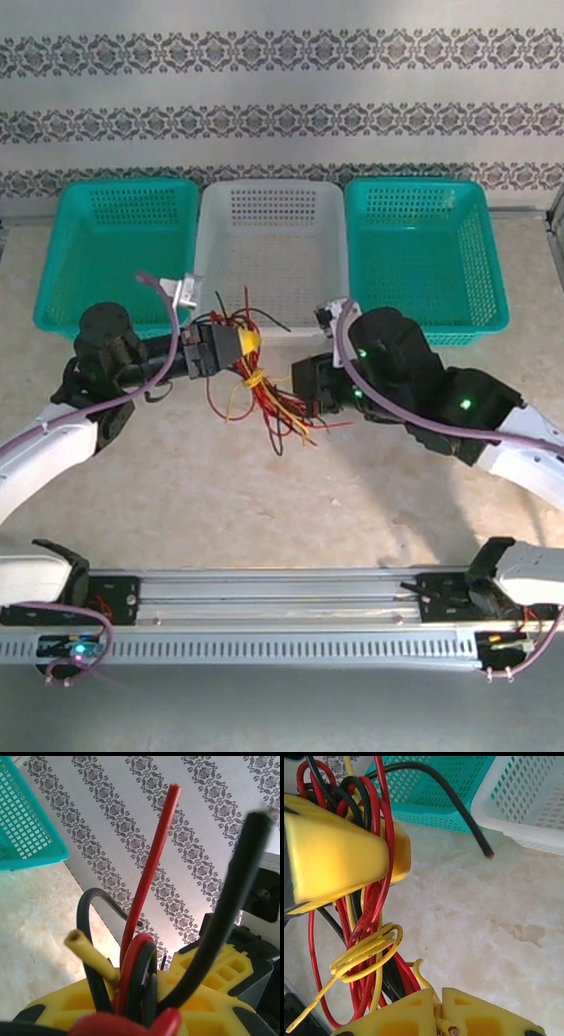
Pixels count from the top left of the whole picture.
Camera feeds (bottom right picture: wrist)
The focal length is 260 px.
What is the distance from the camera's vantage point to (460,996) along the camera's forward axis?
0.082 m

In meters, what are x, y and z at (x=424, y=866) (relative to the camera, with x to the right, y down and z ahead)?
(0.002, -0.053, 0.481)

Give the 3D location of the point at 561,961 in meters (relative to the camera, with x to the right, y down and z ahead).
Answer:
(0.165, 0.079, 0.306)

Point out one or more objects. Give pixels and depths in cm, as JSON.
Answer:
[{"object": "yellow coil", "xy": [364, 953], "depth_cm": 11.6}]

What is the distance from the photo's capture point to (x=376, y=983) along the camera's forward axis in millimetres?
121

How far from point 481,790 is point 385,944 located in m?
0.284

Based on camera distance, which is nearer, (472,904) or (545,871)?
(545,871)

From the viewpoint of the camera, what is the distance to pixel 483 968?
0.350m

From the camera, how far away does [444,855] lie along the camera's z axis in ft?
1.529

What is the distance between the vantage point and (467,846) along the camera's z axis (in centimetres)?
45.0

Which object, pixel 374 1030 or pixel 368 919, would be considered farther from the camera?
pixel 368 919

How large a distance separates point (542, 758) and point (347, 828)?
0.397 metres

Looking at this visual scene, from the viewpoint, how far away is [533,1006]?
11.84 inches

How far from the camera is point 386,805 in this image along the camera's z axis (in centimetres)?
11.0

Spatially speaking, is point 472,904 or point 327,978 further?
point 327,978

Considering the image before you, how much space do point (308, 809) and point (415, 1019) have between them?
93mm

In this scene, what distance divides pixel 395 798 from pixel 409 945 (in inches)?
12.06

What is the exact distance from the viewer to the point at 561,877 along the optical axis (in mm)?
346
